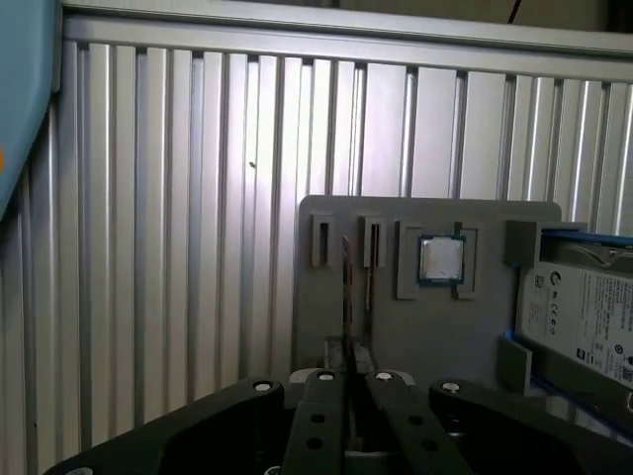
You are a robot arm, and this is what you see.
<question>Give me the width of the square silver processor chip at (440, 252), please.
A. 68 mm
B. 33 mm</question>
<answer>B</answer>
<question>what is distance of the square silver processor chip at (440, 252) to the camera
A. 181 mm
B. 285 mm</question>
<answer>B</answer>
